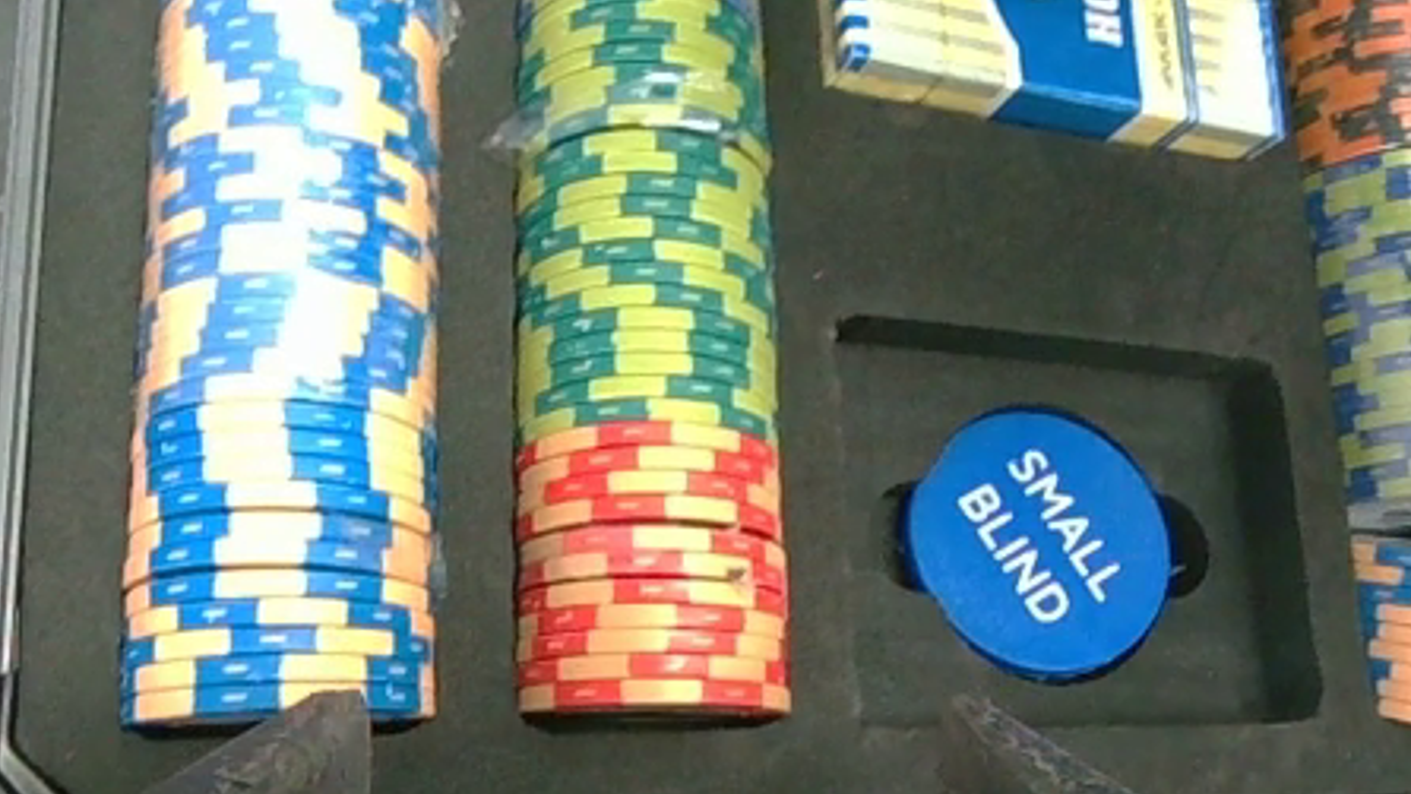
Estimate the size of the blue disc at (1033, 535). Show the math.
True size ~ 4.8 cm
Edges: (947, 449), (1139, 641)
Size in pixels = sqrt((1139 - 947)**2 + (641 - 449)**2) = 272 px
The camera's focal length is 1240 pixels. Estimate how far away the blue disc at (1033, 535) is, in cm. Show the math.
Distance = focal length * true size / size in pixels = 1240 * 4.8 / 272 = 21.9 cm
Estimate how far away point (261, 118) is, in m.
0.158
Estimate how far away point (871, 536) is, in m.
0.214
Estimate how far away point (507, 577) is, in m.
0.173
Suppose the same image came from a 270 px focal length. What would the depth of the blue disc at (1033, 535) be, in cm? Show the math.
Distance = focal length * true size / size in pixels = 270 * 4.8 / 272 = 4.8 cm
